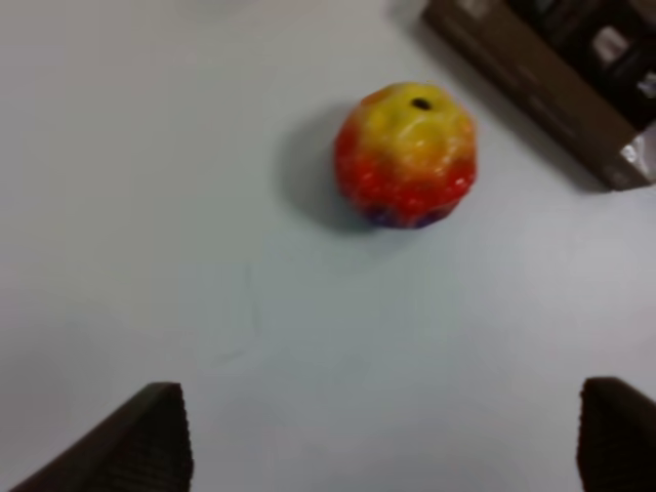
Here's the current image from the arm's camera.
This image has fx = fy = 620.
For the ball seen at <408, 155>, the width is 6.7 cm.
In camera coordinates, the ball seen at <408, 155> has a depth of 26.9 cm.
